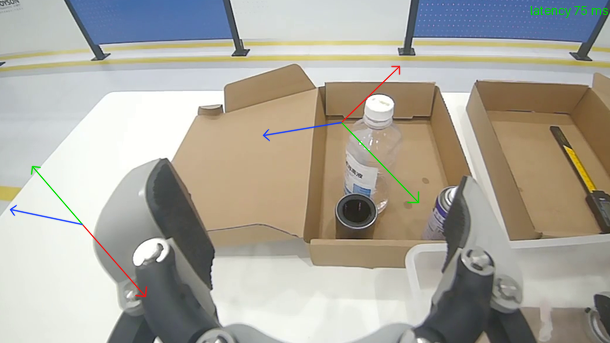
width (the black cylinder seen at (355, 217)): 2.0 inches
